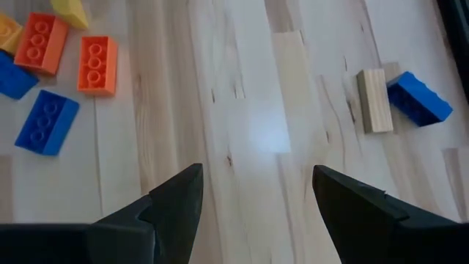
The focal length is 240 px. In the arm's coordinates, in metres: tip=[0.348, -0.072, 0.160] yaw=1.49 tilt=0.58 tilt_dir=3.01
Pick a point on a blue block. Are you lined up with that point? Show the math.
Blue block: at (47, 124)
Where the gripper would land: (242, 181)
Error right in the picture: about -0.207 m
Error up in the picture: about 0.058 m
Picture right, in the arm's axes = (cos(yaw), sin(yaw)) = (cos(1.49), sin(1.49)) = (0.081, 0.997)
Picture up, in the arm's axes = (-sin(yaw), cos(yaw)) = (-0.997, 0.081)
Move = error right * picture right + error up * picture up = -0.207 * (0.081, 0.997) + 0.058 * (-0.997, 0.081) = (-0.075, -0.202) m
New position = tip + move = (0.348, -0.072) + (-0.075, -0.202) = (0.273, -0.274) m
Length of the move = sqrt((-0.075)^2 + (-0.202)^2) = 0.215 m
Lined up (within 0.02 m)? 0.215 >= 0.02, so no
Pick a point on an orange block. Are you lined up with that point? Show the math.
Orange block: at (38, 56)
Where the gripper would land: (242, 181)
Error right in the picture: about -0.227 m
Error up in the picture: about 0.134 m
Picture right, in the arm's axes = (cos(yaw), sin(yaw)) = (cos(1.49), sin(1.49)) = (0.081, 0.997)
Picture up, in the arm's axes = (-sin(yaw), cos(yaw)) = (-0.997, 0.081)
Move = error right * picture right + error up * picture up = -0.227 * (0.081, 0.997) + 0.134 * (-0.997, 0.081) = (-0.152, -0.215) m
New position = tip + move = (0.348, -0.072) + (-0.152, -0.215) = (0.196, -0.287) m
Length of the move = sqrt((-0.152)^2 + (-0.215)^2) = 0.263 m
Lined up (within 0.02 m)? 0.263 >= 0.02, so no
